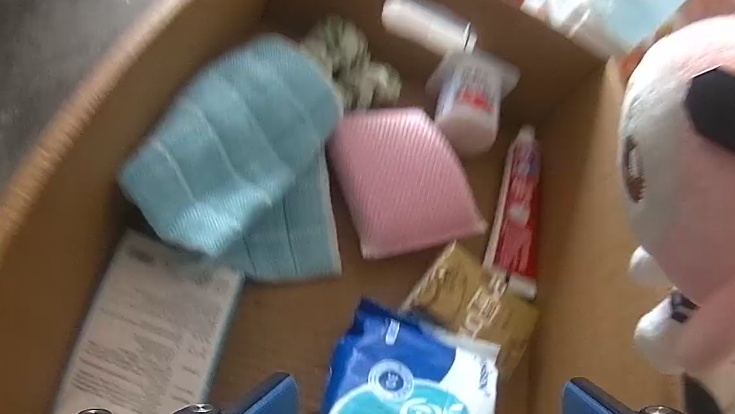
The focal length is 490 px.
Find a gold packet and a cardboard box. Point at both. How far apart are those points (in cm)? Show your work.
Gold packet: pixel (475, 301), depth ≈ 28.2 cm
Cardboard box: pixel (22, 202), depth ≈ 11.3 cm
Offset across the image ≈ 15.7 cm
Depth offset = 28.2 − 11.3 = 16.9 cm
Distance = √(offset across the image² + depth offset²) = √(15.7² + 16.9²) = 23.1 cm
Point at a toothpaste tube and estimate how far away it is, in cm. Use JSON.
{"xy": [518, 209], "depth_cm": 35.2}
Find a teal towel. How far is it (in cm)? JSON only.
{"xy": [231, 169], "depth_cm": 22.7}
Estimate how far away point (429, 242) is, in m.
0.305
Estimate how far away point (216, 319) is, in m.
0.217
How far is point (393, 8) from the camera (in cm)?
34.3
